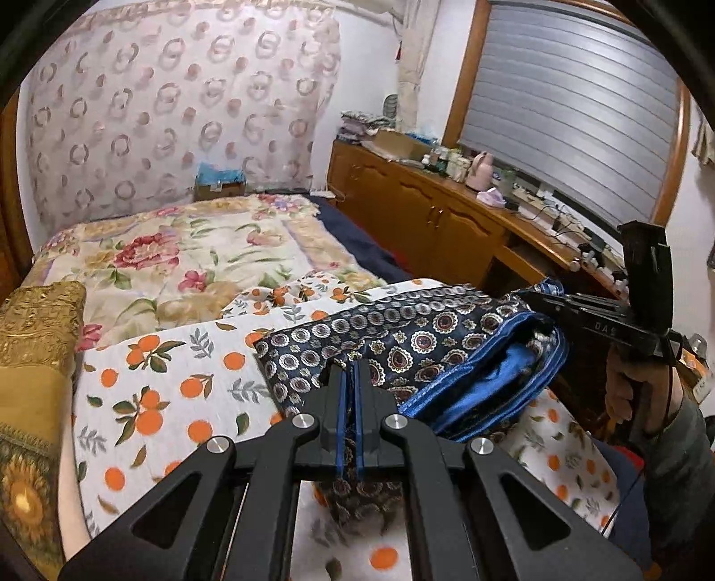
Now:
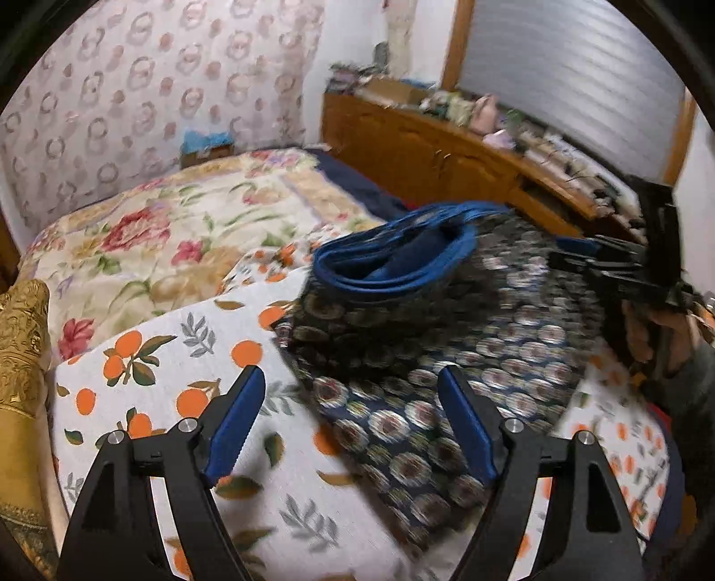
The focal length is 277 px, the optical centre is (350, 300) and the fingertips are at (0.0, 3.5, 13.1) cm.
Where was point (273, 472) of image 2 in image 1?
[239, 437]
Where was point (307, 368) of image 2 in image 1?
[273, 375]
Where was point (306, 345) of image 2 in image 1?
[275, 359]
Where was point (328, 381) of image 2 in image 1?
[284, 381]
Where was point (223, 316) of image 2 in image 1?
[221, 334]
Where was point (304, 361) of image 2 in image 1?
[272, 370]
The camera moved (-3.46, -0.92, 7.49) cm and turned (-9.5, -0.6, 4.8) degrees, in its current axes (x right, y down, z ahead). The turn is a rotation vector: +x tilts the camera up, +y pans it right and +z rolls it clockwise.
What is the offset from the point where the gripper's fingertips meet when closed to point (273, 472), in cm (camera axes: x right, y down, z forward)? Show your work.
Same point in image 1: (239, 437)
Lens distortion: noticeable, but triangulation still works here
Corrected for the turn = (239, 437) rotated by (9.5, 0.6, -4.8) degrees = (259, 391)
Disparity in y = 391 - 472 = -81 px
Pixels from centre = 391 - 300 = 91 px
Depth = (focal length * move down - pixels from centre * move ahead) / disparity = (277 * (-0.92) - 91 * 7.49) / (-81) = (-254.84 - 681.59) / (-81) = -936.43 / (-81) = 11.6 cm
Right of the camera ~ -3.9 cm
Down from the camera ~ 8.6 cm
From the fingertips = (right, down, depth) - fingertips = (-3.9, 8.6, 11.6) - (0.0, 3.5, 13.1) = (-3.9, 5.1, -1.5) cm
Between the fingers? no
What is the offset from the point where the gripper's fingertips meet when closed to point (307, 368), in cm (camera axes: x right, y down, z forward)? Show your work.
Same point in image 1: (273, 375)
Lens distortion: too large to triangulate
Depth by eye ~ 14.5 cm
Right of the camera = (x - centre x) * depth / focal length = (307 - 350) * 14.5 / 277 = -2.3 cm
Down from the camera = (y - centre y) * depth / focal length = (368 - 300) * 14.5 / 277 = 3.6 cm
From the fingertips = (right, down, depth) - fingertips = (-2.3, 3.6, 14.5) - (0.0, 3.5, 13.1) = (-2.3, 0.1, 1.4) cm
Between the fingers? maybe
